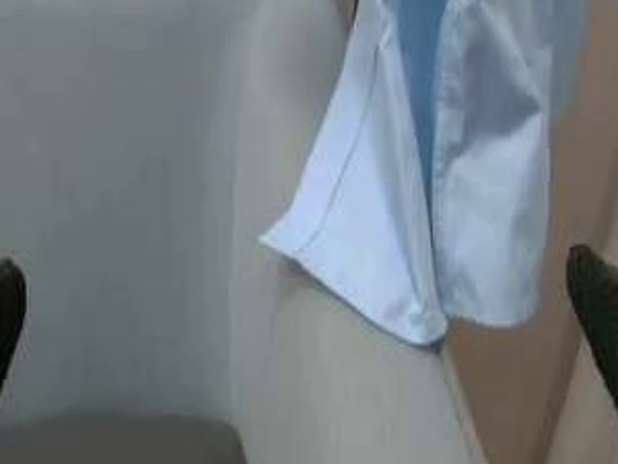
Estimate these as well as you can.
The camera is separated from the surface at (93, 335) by 65.7 cm.
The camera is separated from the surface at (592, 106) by 89.0 cm.
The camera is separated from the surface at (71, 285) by 65.0 cm.
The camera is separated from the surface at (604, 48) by 86.8 cm.
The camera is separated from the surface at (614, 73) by 88.1 cm.
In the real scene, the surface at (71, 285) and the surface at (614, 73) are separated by 68.4 cm, point to point.
